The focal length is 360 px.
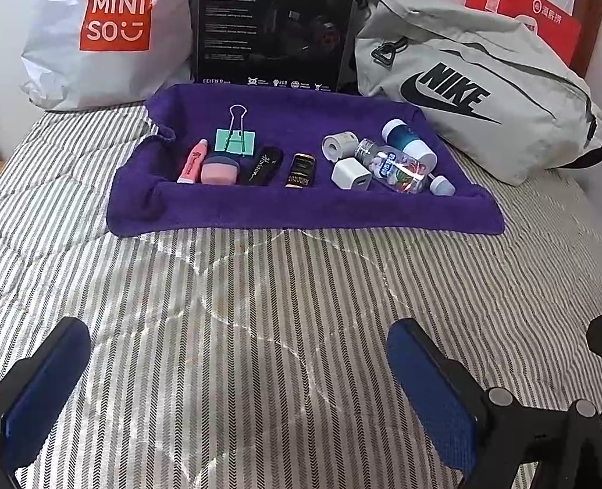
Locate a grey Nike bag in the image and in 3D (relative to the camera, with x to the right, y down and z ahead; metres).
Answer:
(477, 88), at (0.241, -0.194, 0.396)

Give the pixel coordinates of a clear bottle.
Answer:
(396,167)

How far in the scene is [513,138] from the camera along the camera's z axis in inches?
15.65

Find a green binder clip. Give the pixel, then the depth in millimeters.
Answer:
(236,141), 362 millimeters

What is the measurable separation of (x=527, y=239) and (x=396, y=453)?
304mm

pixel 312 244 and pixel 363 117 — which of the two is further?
pixel 363 117

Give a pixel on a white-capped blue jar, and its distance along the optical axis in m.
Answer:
(410,141), 0.391 m

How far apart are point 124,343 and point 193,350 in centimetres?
4.8

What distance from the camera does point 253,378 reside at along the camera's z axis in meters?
0.218

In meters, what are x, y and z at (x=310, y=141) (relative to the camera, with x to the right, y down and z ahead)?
(0.013, -0.121, 0.411)

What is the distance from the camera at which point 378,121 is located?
461 millimetres

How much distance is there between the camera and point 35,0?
27.6 cm

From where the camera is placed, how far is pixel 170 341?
224 mm

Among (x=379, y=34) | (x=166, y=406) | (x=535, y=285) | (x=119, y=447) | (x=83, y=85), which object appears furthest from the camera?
(x=379, y=34)

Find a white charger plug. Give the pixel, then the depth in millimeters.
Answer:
(351, 174), 338 millimeters

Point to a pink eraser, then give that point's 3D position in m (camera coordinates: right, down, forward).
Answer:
(220, 171), at (-0.074, -0.068, 0.319)

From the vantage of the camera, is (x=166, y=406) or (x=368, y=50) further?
(x=368, y=50)

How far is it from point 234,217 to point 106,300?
0.125 meters

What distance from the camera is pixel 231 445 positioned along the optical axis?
0.186 metres

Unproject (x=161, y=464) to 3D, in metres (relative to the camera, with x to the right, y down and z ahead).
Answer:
(-0.074, 0.131, 0.168)

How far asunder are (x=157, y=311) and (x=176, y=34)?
0.352m

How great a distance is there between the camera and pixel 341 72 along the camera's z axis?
1.721 ft

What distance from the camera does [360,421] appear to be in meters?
0.210
